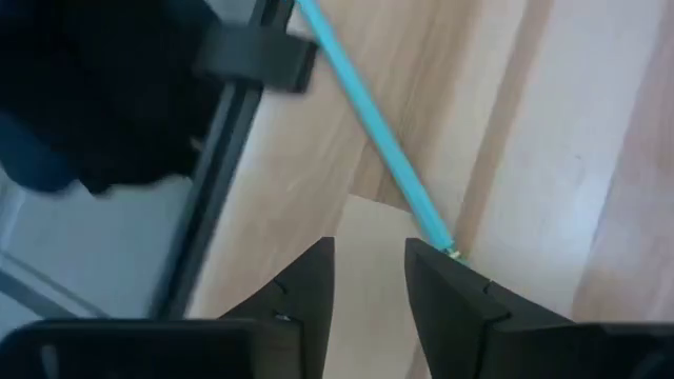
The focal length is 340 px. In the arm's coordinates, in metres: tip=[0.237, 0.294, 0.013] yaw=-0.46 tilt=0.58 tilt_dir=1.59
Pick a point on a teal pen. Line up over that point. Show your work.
Teal pen: pixel (429, 219)
Spot straight below the gripper: (384, 247)
Error right in the picture: about 0.017 m
Error up in the picture: about 0.011 m
Picture right, in the arm's axes = (cos(yaw), sin(yaw)) = (cos(-0.46), sin(-0.46)) = (0.896, -0.444)
Picture up, in the arm's axes = (-sin(yaw), cos(yaw)) = (0.444, 0.896)
Move = error right * picture right + error up * picture up = 0.017 * (0.896, -0.444) + 0.011 * (0.444, 0.896) = (0.020, 0.002) m
Goal = tip + move = (0.237, 0.294) + (0.020, 0.002) = (0.257, 0.296) m
Distance to move = sqrt(0.020^2 + 0.002^2) = 0.02010 m
Already lined up (within 0.02 m)? 0.02010 >= 0.02, so no
